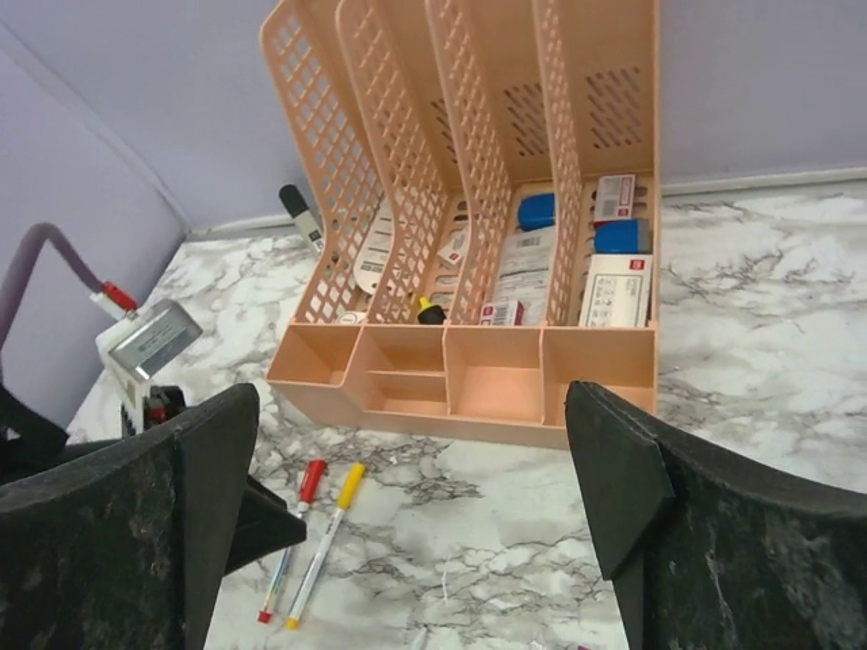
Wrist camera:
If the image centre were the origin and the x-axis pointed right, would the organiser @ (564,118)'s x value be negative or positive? Positive.
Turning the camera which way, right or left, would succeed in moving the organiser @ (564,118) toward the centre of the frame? Right.
